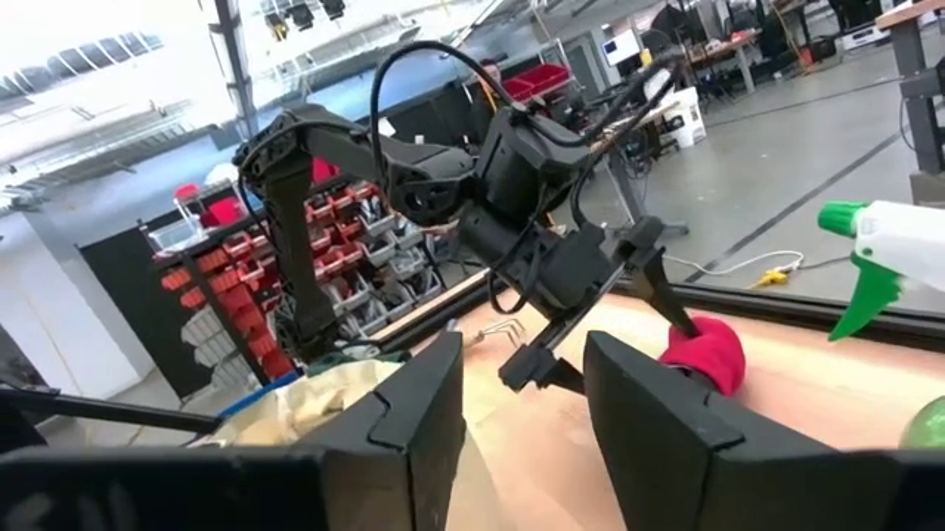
jaw alignment to the spray bottle @ (x=894, y=229) (inches; positive means left and down) = -6.0, -0.2
the spray bottle @ (x=894, y=229) ahead of fingertips along the approach axis (inches) = 3.2
